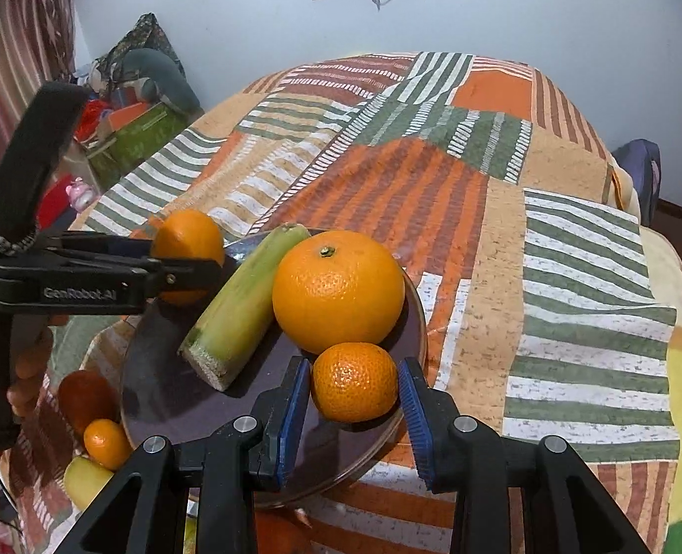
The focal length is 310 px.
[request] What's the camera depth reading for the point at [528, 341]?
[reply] 5.4 inches
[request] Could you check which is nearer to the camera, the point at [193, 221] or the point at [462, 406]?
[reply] the point at [462, 406]
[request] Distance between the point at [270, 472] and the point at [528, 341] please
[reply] 5.5 inches
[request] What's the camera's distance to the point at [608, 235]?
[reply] 7.1 inches
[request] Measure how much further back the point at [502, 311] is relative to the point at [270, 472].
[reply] 3.5 inches
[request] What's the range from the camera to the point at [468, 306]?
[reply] 6.2 inches
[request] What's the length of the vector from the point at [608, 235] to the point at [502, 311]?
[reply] 5.8 inches
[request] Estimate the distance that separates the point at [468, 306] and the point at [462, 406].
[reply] 2.1 inches
